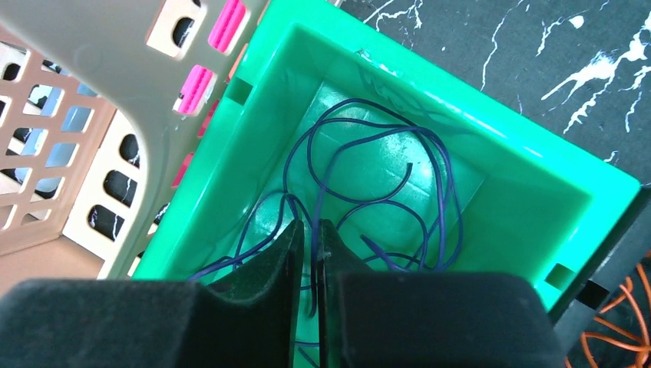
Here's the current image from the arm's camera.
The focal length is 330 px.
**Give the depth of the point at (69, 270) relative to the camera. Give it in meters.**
about 0.186 m

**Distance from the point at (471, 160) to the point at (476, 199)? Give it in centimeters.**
about 2.2 cm

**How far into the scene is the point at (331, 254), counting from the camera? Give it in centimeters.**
about 9.7 cm

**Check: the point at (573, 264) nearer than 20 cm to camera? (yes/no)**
yes

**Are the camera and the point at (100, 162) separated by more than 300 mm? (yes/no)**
no

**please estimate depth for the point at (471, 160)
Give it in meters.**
about 0.157 m

